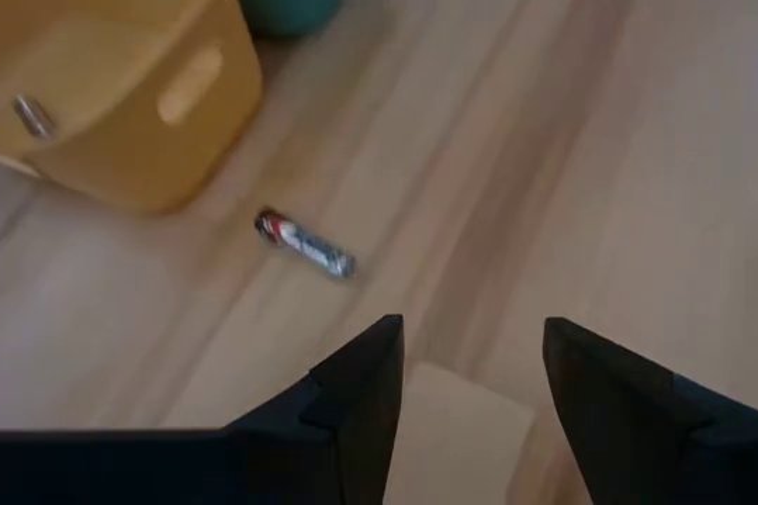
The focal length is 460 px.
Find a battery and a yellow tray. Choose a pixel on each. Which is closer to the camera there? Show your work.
Battery: pixel (304, 245), depth ~ 17.1 cm
Yellow tray: pixel (132, 125), depth ~ 14.7 cm
Depths: 14.7 < 17.1
Closer: yellow tray
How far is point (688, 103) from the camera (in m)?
0.189
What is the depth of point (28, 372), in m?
0.167
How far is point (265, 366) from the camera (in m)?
0.160
